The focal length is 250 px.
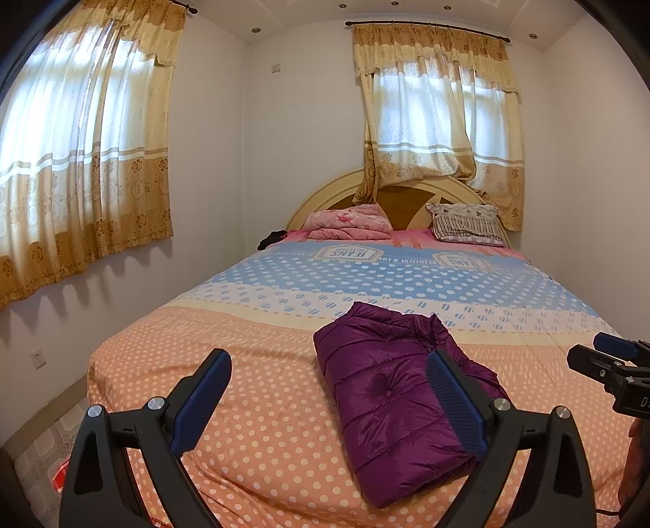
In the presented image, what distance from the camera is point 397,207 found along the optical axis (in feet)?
6.18

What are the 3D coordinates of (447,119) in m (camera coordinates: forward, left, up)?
(1.502, -0.950, 1.266)

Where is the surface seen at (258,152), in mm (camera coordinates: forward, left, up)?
(2091, 655, 1213)

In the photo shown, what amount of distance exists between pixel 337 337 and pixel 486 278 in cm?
83.0

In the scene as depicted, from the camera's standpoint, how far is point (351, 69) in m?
1.61

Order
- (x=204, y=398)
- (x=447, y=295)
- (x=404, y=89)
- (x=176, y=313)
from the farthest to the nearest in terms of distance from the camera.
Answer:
1. (x=404, y=89)
2. (x=447, y=295)
3. (x=176, y=313)
4. (x=204, y=398)

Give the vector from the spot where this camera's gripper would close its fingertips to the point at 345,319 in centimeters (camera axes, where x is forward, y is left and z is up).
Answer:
(28.9, -3.0, -3.1)

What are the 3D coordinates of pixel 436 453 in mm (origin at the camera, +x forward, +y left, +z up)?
(201, -116, -186)

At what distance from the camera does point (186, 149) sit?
145.3 centimetres

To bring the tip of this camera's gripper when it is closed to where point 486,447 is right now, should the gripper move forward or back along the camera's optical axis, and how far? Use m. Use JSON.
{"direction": "back", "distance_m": 0.083}

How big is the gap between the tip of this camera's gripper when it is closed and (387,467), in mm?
190

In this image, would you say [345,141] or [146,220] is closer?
[146,220]

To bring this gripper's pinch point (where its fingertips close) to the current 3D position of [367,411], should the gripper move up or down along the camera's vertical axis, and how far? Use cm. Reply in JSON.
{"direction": "down", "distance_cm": 12.7}

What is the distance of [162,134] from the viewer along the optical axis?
3.771 feet

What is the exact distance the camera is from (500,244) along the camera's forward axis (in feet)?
4.81

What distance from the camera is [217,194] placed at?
6.267 ft

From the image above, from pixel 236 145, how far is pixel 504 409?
99.50 inches

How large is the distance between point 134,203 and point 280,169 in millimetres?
1338

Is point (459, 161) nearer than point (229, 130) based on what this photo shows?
Yes

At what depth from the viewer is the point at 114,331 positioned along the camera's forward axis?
107.0 cm

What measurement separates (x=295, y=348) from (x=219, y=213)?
1.86 metres

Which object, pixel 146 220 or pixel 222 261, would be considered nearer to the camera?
pixel 146 220

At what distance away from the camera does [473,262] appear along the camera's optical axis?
110.9 cm

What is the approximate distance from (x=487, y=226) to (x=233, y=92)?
2500mm

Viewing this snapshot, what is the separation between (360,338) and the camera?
0.38 meters

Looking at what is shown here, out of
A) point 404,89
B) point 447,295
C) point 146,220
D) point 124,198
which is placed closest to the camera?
point 447,295

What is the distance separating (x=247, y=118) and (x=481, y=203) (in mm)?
2264
